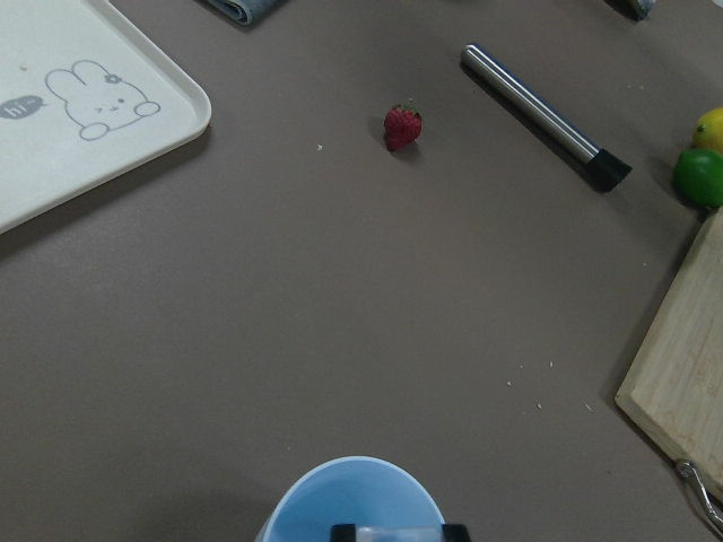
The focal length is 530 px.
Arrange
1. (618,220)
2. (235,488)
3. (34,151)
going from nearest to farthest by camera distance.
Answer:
(235,488) → (34,151) → (618,220)

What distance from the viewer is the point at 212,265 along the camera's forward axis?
323 millimetres

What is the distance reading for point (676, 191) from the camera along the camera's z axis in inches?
22.59

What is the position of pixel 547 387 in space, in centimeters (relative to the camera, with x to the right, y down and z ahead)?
(13.0, 8.0, 37.0)

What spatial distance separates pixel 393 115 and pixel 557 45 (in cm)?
34.2

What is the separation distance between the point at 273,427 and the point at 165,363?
0.224ft

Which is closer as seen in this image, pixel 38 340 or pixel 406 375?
pixel 38 340

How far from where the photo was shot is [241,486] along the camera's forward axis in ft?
0.874

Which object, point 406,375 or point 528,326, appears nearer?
point 406,375

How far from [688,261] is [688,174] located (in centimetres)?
11.8

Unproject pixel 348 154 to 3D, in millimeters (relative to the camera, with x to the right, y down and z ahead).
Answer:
(-11, -95, 416)

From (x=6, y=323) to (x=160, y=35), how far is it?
0.834 feet

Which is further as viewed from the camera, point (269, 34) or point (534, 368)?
point (269, 34)

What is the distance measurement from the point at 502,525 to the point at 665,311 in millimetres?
249

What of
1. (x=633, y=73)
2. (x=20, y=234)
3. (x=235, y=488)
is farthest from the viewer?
(x=633, y=73)

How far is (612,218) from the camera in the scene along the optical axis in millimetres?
503

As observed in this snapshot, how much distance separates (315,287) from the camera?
0.342m

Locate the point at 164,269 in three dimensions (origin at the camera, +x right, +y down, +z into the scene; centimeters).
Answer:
(-11.7, -0.3, 31.0)

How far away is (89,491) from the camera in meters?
0.242

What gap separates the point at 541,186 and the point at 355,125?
185 mm

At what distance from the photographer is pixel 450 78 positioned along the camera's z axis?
52.3cm

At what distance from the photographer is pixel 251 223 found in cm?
34.9

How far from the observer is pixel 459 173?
45.3cm
